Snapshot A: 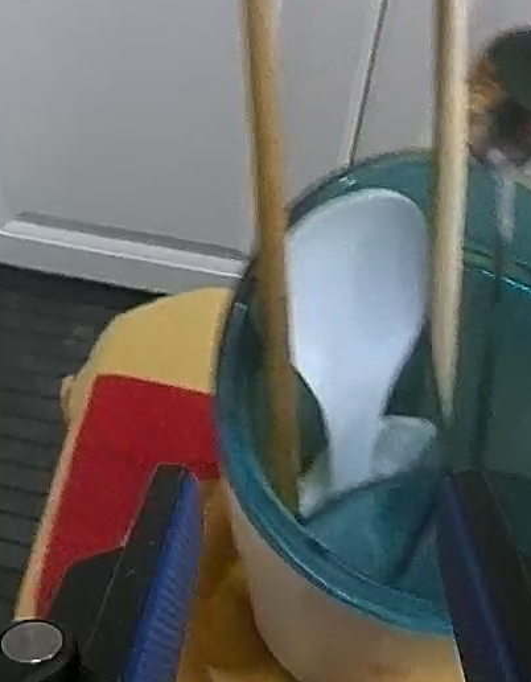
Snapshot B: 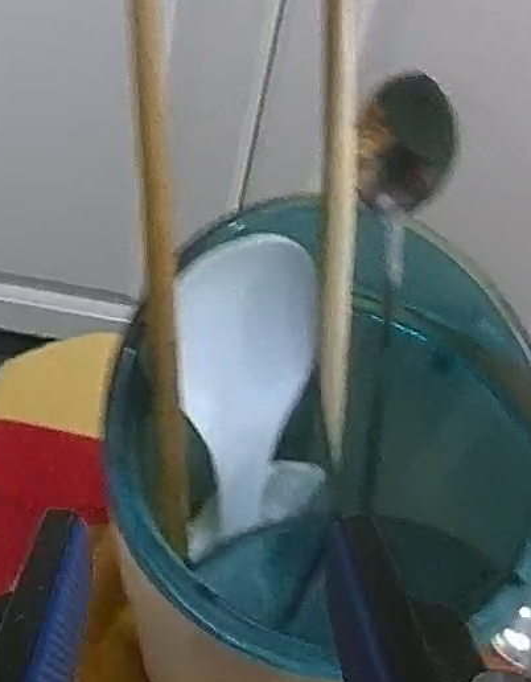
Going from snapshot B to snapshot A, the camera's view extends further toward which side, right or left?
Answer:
left
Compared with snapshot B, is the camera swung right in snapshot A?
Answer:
no
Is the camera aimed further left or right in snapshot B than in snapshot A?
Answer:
right
